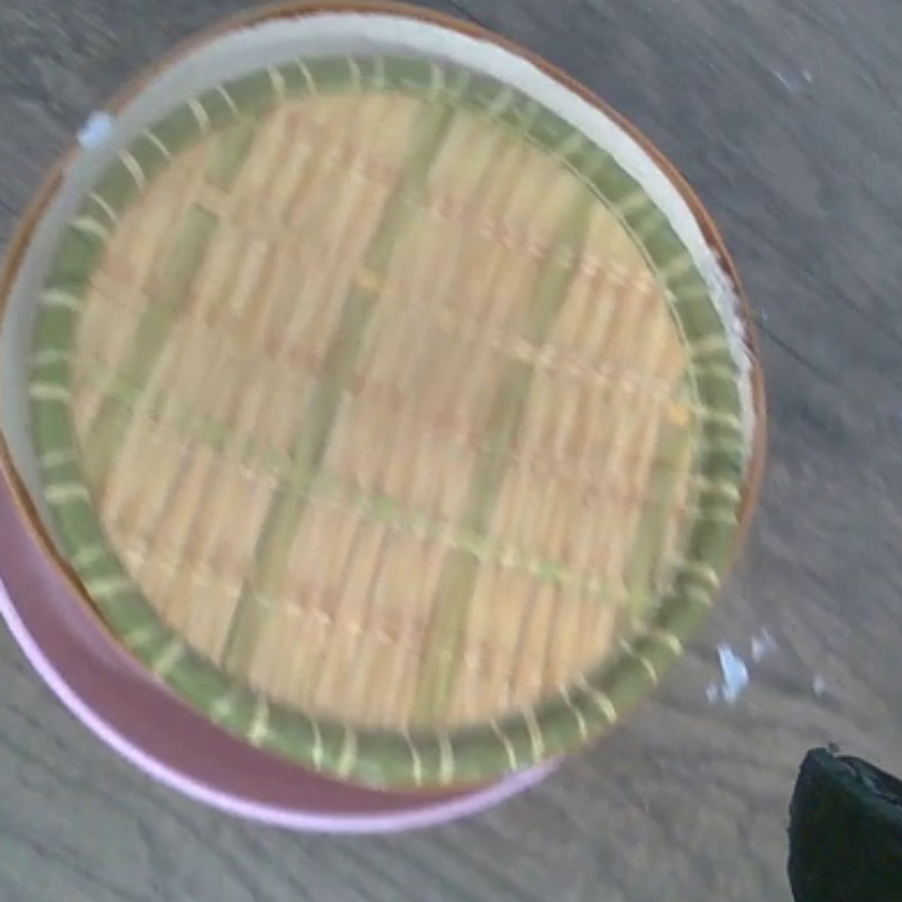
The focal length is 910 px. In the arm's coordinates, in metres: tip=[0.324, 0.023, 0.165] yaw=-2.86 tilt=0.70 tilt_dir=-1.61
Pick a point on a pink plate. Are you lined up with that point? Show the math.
Pink plate: at (134, 714)
Going straight down, the gripper lands at: (249, 754)
Error right in the image ≈ -0.024 m
Error up in the image ≈ 0.008 m
Image right, in the arm's axes = (cos(yaw), sin(yaw)) = (cos(-2.86), sin(-2.86)) = (-0.961, -0.278)
Image up, in the arm's axes = (-sin(yaw), cos(yaw)) = (0.278, -0.961)
Move = error right × image right + error up × image up = -0.024 × (-0.961, -0.278) + 0.008 × (0.278, -0.961) = (0.025, -0.001) m
Goal = tip + move = (0.324, 0.023) + (0.025, -0.001) = (0.349, 0.022) m
Distance to move = √(0.025² + (-0.001)²) = 0.025 m
Lined up (within 0.02 m)? 0.025 ≥ 0.02, so no
